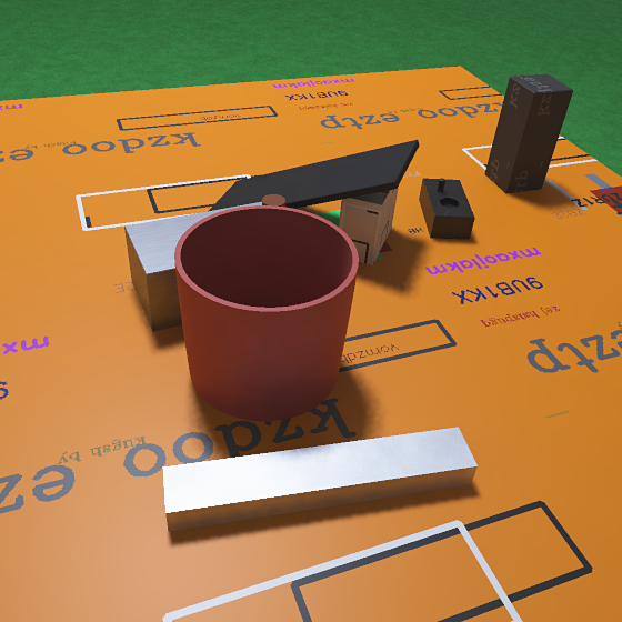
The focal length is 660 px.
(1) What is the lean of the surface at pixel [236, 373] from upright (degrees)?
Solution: Around 3 degrees
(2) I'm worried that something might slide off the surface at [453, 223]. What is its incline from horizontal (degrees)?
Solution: Around 90 degrees
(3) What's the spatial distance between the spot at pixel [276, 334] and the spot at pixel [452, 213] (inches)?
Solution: Around 10 in
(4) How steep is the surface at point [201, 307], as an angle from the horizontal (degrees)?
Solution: Around 89 degrees
